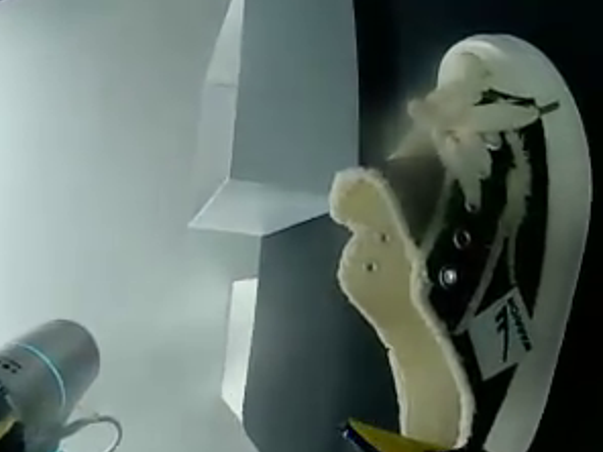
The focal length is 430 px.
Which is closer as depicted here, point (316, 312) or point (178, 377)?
point (316, 312)

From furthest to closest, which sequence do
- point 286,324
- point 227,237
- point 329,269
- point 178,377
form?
point 227,237, point 178,377, point 286,324, point 329,269

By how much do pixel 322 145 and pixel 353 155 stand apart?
1.46 inches

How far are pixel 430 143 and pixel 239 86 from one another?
26.8 cm

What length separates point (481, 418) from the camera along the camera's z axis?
18.5 centimetres

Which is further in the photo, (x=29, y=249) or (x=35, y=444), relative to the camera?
(x=29, y=249)

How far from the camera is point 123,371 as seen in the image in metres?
1.410

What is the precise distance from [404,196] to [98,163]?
5.121ft

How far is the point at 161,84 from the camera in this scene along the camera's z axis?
1.628 metres

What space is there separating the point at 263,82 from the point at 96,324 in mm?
1303

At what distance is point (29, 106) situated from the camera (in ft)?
4.685

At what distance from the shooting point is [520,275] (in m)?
0.186

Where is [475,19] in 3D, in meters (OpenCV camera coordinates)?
(0.145, -0.160, 0.289)

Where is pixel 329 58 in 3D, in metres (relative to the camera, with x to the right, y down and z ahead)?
(0.040, -0.193, 0.471)

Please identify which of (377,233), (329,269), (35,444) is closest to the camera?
(377,233)

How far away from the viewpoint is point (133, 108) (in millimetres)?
1576

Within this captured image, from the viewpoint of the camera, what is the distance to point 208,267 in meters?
1.596

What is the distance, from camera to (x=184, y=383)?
148.8 cm

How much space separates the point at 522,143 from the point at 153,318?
4.934 ft

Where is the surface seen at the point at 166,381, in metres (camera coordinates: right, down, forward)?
(-0.491, 0.581, 1.464)

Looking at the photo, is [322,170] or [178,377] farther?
[178,377]

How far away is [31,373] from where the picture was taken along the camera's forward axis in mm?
318

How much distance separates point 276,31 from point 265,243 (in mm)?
410
